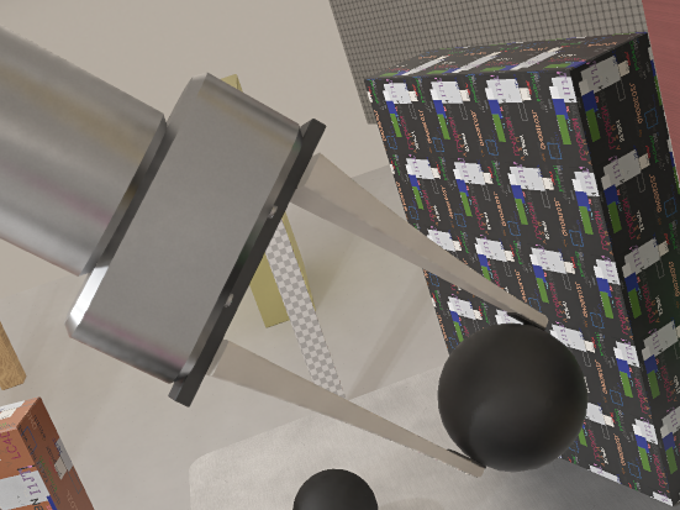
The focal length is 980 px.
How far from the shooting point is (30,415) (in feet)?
1.884

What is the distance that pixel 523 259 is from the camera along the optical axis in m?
0.607

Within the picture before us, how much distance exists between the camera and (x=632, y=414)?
58.4cm

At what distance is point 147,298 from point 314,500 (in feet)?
1.117

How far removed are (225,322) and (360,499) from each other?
12.75 inches

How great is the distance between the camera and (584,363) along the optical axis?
60.2cm

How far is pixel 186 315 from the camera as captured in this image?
1.060 feet

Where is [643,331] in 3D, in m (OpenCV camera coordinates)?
(0.172, 0.043, 0.557)

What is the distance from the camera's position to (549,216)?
0.568m

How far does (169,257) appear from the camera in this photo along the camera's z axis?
32.2 cm

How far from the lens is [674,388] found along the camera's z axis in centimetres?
57.8

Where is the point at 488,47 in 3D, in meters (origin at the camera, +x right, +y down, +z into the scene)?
(0.095, -0.132, 0.631)

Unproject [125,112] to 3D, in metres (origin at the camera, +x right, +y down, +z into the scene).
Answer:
(-0.069, -0.045, 0.315)

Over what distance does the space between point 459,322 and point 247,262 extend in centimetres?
38.6

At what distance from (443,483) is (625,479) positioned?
129 mm

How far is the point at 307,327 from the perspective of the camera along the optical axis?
8.482ft
